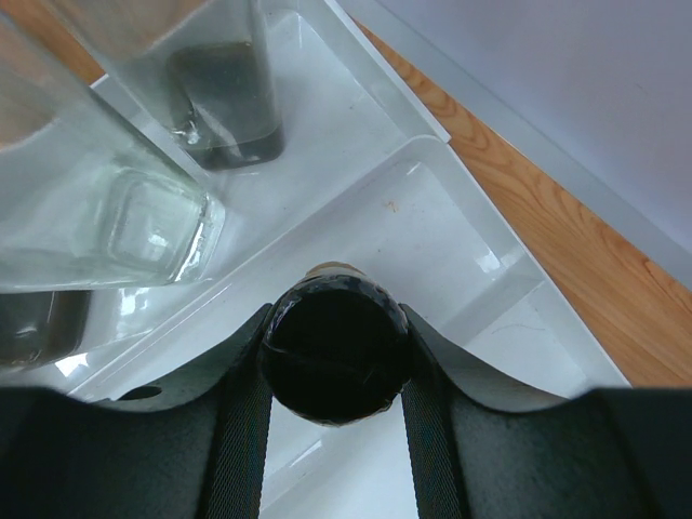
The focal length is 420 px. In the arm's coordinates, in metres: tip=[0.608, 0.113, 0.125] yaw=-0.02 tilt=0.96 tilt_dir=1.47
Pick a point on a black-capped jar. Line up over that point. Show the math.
Black-capped jar: pixel (337, 362)
Going straight down, the gripper lands at: (338, 314)
Gap right in the picture ≈ -0.003 m
Gap up in the picture ≈ -0.012 m
Picture right, in the arm's axes = (cos(yaw), sin(yaw)) = (cos(-0.02), sin(-0.02)) = (1.000, -0.020)
Picture up, in the arm's axes = (-sin(yaw), cos(yaw)) = (0.020, 1.000)
Move = gap right × picture right + gap up × picture up = -0.003 × (1.000, -0.020) + (-0.012) × (0.020, 1.000) = (-0.003, -0.012) m
New position = tip + move = (0.608, 0.113) + (-0.003, -0.012) = (0.605, 0.101) m
Length of the move = √((-0.003)² + (-0.012)²) = 0.012 m
Lined up before moving (within 0.02 m)? 0.012 < 0.02, so yes
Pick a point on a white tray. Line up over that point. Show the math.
White tray: pixel (433, 205)
Going straight down, the gripper lands at: (338, 314)
Gap right in the picture ≈ 0.066 m
Gap up in the picture ≈ 0.060 m
Picture right, in the arm's axes = (cos(yaw), sin(yaw)) = (cos(-0.02), sin(-0.02)) = (1.000, -0.020)
Picture up, in the arm's axes = (-sin(yaw), cos(yaw)) = (0.020, 1.000)
Move = gap right × picture right + gap up × picture up = 0.066 × (1.000, -0.020) + 0.060 × (0.020, 1.000) = (0.067, 0.059) m
New position = tip + move = (0.608, 0.113) + (0.067, 0.059) = (0.675, 0.172) m
Length of the move = √(0.067² + 0.059²) = 0.089 m
Lined up before moving (within 0.02 m)? 0.089 ≥ 0.02, so no
